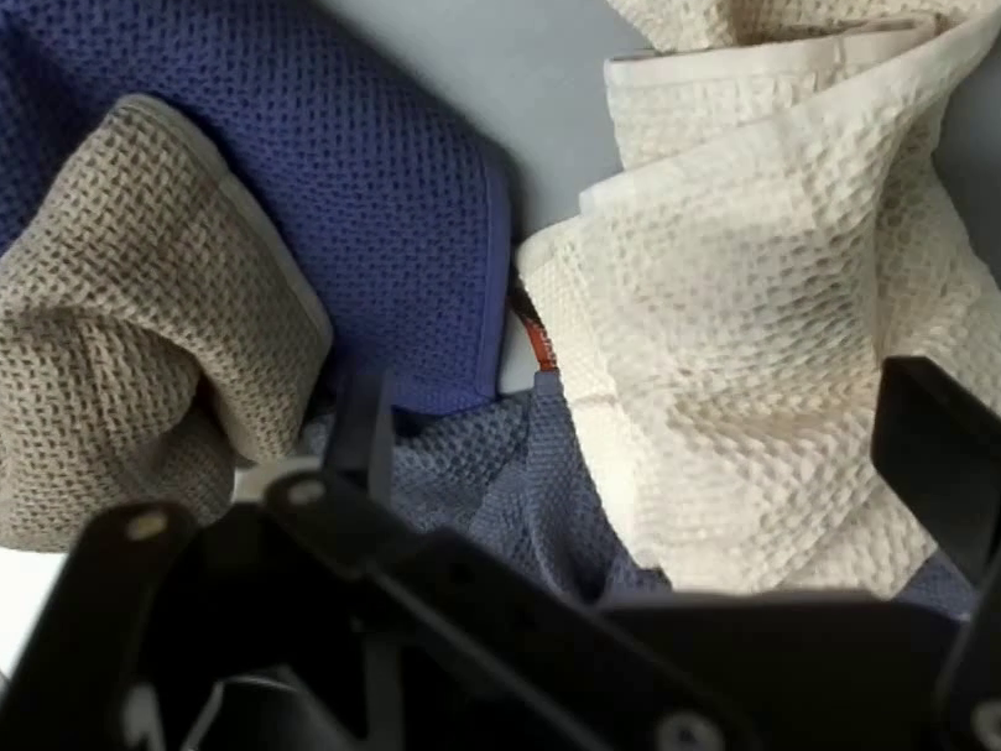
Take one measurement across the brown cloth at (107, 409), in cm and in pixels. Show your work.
Real size: about 14.9 cm
Edge pixels: (13, 548), (253, 195)
Apparent size = sqrt((253 - 13)^2 + (548 - 195)^2) = 427 px
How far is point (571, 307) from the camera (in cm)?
30.1
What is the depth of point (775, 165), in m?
0.20
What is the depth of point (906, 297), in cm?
22.9
